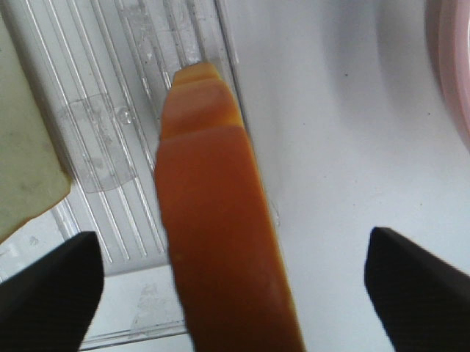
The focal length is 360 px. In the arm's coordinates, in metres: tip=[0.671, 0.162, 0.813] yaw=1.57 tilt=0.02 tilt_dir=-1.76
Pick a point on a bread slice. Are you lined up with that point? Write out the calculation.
Bread slice: at (34, 182)
Going straight down, the gripper lands at: (234, 164)
Gap right in the picture ≈ -0.094 m
Gap up in the picture ≈ -0.001 m
Picture right, in the arm's axes = (cos(yaw), sin(yaw)) = (cos(1.57), sin(1.57)) = (0.001, 1.000)
Picture up, in the arm's axes = (-sin(yaw), cos(yaw)) = (-1.000, 0.001)
Move = gap right · picture right + gap up · picture up = -0.094 · (0.001, 1.000) + (-0.001) · (-1.000, 0.001) = (0.001, -0.094) m
Target = tip + move = (0.671, 0.162) + (0.001, -0.094) = (0.672, 0.068) m
Length of the move = √(0.001² + (-0.094)²) = 0.094 m
Lined up (within 0.02 m)? 0.094 ≥ 0.02, so no
